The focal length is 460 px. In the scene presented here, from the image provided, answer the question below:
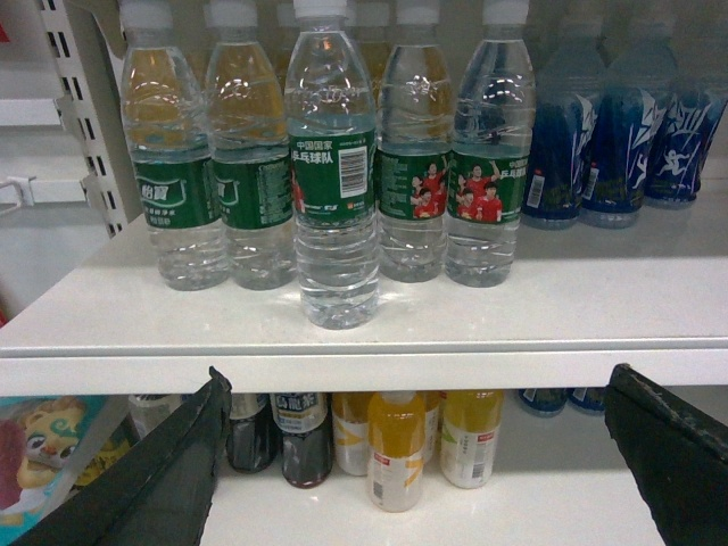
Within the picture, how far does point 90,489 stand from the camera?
2.66 inches

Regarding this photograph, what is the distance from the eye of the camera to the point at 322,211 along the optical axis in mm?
301

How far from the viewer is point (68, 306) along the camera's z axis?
0.39m

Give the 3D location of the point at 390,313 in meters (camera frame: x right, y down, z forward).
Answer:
(0.016, 0.024, 0.373)

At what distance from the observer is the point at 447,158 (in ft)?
1.21

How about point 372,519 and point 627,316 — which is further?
point 372,519

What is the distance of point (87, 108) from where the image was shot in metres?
0.58

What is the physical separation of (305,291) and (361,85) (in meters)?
0.15

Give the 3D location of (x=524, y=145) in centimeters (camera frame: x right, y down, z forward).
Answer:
(12.0, -10.9, 35.2)

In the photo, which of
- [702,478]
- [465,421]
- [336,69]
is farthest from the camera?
[465,421]

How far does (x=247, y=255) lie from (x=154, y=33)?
17.6cm

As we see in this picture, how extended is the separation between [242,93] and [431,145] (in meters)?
0.15

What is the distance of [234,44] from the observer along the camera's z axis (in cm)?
32.7

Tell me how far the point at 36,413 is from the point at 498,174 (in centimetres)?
58.7

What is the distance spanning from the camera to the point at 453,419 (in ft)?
1.70

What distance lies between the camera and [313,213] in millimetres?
304

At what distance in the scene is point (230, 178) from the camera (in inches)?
13.84

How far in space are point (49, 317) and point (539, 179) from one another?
0.49 metres

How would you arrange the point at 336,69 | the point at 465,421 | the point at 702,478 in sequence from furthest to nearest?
the point at 465,421 > the point at 336,69 > the point at 702,478

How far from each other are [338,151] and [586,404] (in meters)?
0.57

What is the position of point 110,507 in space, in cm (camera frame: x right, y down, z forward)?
(-3.7, 3.1, 6.3)

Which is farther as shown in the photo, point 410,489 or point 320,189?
point 410,489
